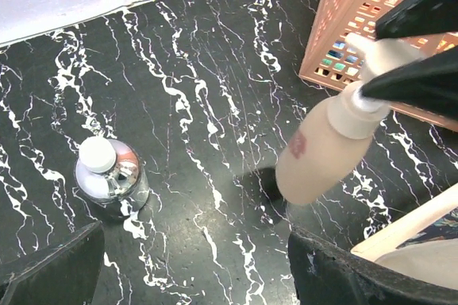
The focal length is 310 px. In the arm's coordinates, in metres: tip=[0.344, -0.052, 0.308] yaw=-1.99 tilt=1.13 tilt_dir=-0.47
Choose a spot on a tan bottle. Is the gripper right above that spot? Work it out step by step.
Tan bottle: at (332, 140)
Where the gripper would land: (176, 259)
Gap right in the picture ~ 0.135 m
Gap up in the picture ~ 0.098 m
Picture right, in the arm's axes = (cos(yaw), sin(yaw)) = (cos(-1.99), sin(-1.99)) = (-0.407, -0.913)
Picture up, in the arm's axes = (-sin(yaw), cos(yaw)) = (0.913, -0.407)
Move = gap right * picture right + gap up * picture up = 0.135 * (-0.407, -0.913) + 0.098 * (0.913, -0.407) = (0.035, -0.163) m
Target = tip + move = (0.344, -0.052) + (0.035, -0.163) = (0.379, -0.215) m
Length of the move = sqrt(0.035**2 + (-0.163)**2) = 0.167 m
Lined up (within 0.02 m)? 0.167 >= 0.02, so no
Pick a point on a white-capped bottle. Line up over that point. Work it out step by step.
White-capped bottle: at (111, 178)
Where the gripper would land: (176, 259)
Gap right in the picture ~ -0.071 m
Gap up in the picture ~ 0.074 m
Picture right, in the arm's axes = (cos(yaw), sin(yaw)) = (cos(-1.99), sin(-1.99)) = (-0.407, -0.913)
Picture up, in the arm's axes = (-sin(yaw), cos(yaw)) = (0.913, -0.407)
Move = gap right * picture right + gap up * picture up = -0.071 * (-0.407, -0.913) + 0.074 * (0.913, -0.407) = (0.096, 0.035) m
Target = tip + move = (0.344, -0.052) + (0.096, 0.035) = (0.440, -0.017) m
Length of the move = sqrt(0.096**2 + 0.035**2) = 0.102 m
Already lined up (within 0.02 m)? 0.102 >= 0.02, so no
